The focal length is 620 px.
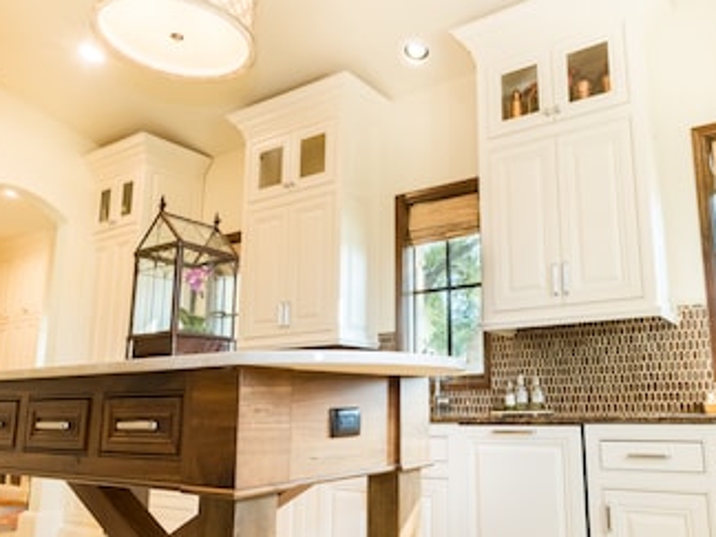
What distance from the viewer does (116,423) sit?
1.52 meters

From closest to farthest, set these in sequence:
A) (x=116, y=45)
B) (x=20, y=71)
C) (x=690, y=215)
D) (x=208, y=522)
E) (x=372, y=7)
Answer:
(x=208, y=522) → (x=116, y=45) → (x=690, y=215) → (x=372, y=7) → (x=20, y=71)

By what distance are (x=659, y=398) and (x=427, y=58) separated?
2.30 m

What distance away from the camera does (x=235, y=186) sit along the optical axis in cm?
501

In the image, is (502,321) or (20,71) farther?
(20,71)

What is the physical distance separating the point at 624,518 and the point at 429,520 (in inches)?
35.1

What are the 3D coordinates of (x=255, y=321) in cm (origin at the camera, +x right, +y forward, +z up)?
(-62, 399, -34)

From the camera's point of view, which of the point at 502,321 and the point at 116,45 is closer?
the point at 116,45

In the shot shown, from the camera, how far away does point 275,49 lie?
3947 mm

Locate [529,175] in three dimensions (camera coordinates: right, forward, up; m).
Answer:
(0.85, 2.98, 0.45)

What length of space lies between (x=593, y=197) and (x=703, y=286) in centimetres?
65

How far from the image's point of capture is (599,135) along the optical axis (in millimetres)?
2795

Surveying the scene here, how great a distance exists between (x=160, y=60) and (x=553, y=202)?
1.76 meters

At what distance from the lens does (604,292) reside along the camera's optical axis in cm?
265

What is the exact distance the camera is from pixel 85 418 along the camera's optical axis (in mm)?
1608

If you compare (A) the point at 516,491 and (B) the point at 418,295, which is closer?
(A) the point at 516,491

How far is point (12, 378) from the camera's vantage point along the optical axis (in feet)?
6.14

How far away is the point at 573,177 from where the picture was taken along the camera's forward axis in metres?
2.84

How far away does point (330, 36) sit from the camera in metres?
3.75

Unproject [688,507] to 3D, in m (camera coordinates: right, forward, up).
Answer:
(1.18, 2.07, -0.85)

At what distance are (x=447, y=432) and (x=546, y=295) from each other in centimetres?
78

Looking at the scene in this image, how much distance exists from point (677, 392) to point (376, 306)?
1.79 metres

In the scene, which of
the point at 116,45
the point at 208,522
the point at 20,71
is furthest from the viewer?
the point at 20,71
